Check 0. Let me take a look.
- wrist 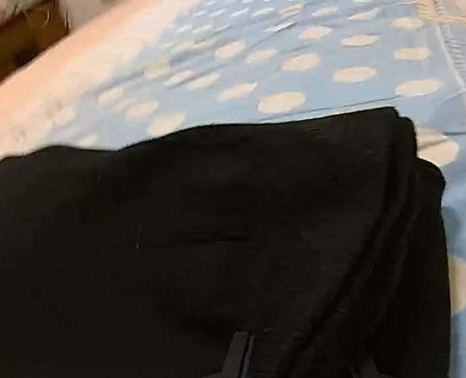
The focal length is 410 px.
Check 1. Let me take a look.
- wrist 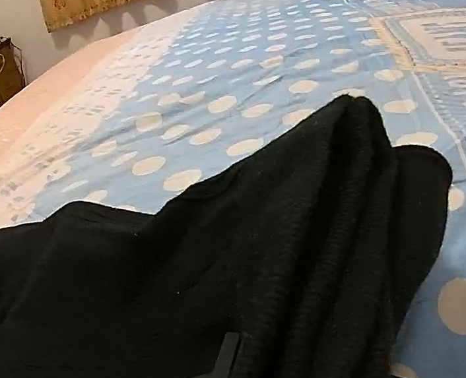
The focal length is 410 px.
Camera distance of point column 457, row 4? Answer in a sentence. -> Relative to the camera, point column 457, row 4 sits at a depth of 24.4 in.
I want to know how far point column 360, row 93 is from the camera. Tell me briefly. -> Point column 360, row 93 sits 14.7 in from the camera.
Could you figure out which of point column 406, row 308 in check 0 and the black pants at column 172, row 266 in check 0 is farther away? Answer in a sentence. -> Of point column 406, row 308 in check 0 and the black pants at column 172, row 266 in check 0, the one sitting further away is the black pants at column 172, row 266 in check 0.
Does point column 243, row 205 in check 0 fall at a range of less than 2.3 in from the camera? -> No
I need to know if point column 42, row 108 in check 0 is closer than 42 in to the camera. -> Yes
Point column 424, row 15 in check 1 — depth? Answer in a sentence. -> The distance from the camera to point column 424, row 15 in check 1 is 22.9 in.
